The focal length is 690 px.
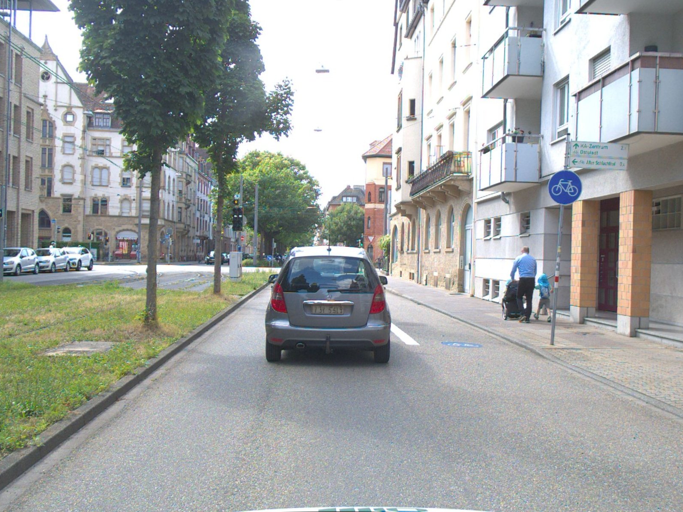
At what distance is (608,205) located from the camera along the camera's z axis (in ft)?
61.4

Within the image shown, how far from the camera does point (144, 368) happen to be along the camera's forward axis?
856 cm

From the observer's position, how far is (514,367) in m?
9.90

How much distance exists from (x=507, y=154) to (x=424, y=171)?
19774 mm

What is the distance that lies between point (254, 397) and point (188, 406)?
781 millimetres

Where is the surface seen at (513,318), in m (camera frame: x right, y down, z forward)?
(4.41, 1.51, 17.68)

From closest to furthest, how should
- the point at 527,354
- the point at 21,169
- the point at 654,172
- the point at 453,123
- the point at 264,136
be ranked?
the point at 527,354
the point at 654,172
the point at 264,136
the point at 453,123
the point at 21,169

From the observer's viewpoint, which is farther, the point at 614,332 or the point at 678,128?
the point at 614,332

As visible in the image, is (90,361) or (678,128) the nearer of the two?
(90,361)

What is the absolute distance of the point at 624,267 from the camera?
14.3m

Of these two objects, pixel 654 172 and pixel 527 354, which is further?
pixel 654 172

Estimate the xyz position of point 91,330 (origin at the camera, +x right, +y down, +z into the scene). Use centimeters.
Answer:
(-439, 125, 1212)

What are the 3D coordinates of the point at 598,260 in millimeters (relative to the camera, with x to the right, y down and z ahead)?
(6096, 114, 16415)

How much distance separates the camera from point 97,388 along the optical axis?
6985 mm

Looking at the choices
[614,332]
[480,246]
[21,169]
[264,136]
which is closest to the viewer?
[614,332]

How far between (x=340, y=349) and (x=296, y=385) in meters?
1.24

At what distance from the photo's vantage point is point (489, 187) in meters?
21.1

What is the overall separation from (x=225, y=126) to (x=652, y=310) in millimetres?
12502

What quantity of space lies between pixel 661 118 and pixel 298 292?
6881mm

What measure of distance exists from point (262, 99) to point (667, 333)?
12174mm

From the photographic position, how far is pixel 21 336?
11.3m

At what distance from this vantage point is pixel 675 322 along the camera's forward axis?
14708 millimetres

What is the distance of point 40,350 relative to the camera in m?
9.41
